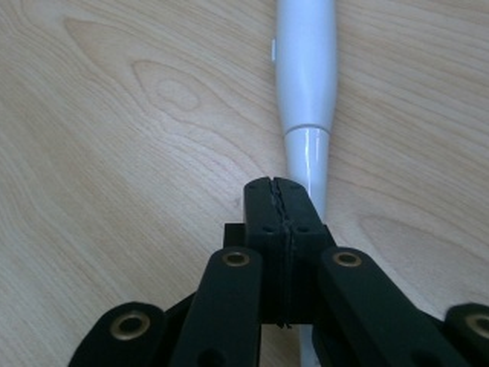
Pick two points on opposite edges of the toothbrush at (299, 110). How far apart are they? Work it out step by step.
Physical size ~ 2.0 cm
Opposite edges: (280, 110), (333, 110)
Size in pixels = 333 - 280 = 53 px
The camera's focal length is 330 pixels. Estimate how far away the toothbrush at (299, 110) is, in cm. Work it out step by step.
Depth = focal length * physical size / size in pixels = 330 * 2.0 / 53 = 12.5 cm
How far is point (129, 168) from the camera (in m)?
0.140
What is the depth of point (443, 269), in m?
0.109
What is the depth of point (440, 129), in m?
0.127
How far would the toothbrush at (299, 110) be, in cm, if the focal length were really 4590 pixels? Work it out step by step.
Depth = focal length * physical size / size in pixels = 4590 * 2.0 / 53 = 173.2 cm
